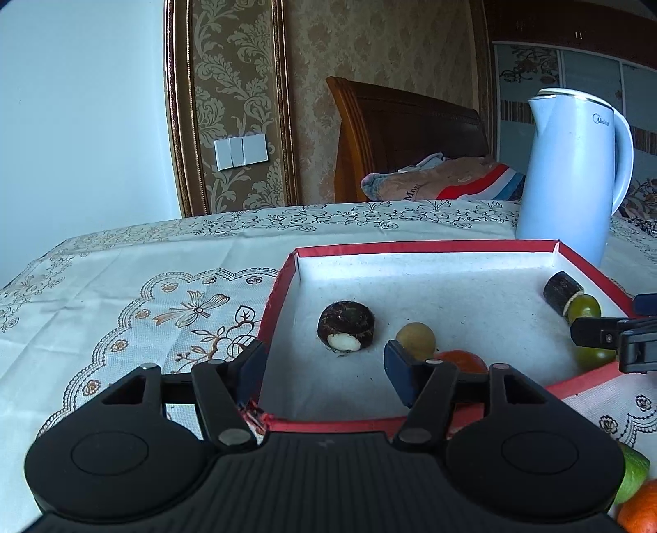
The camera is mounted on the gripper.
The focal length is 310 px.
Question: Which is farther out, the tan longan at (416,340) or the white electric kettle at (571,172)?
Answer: Depth comparison of the tan longan at (416,340) and the white electric kettle at (571,172): the farther is the white electric kettle.

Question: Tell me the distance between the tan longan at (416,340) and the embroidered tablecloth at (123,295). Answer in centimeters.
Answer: Measured in 3D, the distance from the tan longan at (416,340) to the embroidered tablecloth at (123,295) is 31.3 cm.

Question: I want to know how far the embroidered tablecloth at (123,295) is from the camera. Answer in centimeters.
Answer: The image puts the embroidered tablecloth at (123,295) at a depth of 30.1 cm.

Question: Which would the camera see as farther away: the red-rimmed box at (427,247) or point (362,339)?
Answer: Checking the red-rimmed box at (427,247) against point (362,339), the farther from the camera turns out to be the red-rimmed box at (427,247).

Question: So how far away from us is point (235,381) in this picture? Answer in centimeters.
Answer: From the look of it, point (235,381) is 10.0 cm from the camera.

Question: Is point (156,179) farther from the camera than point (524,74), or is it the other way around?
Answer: Depth comparison of point (156,179) and point (524,74): the farther is point (524,74).

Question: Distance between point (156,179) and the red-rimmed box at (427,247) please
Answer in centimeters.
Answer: The actual distance between point (156,179) and the red-rimmed box at (427,247) is close to 73.4 cm.

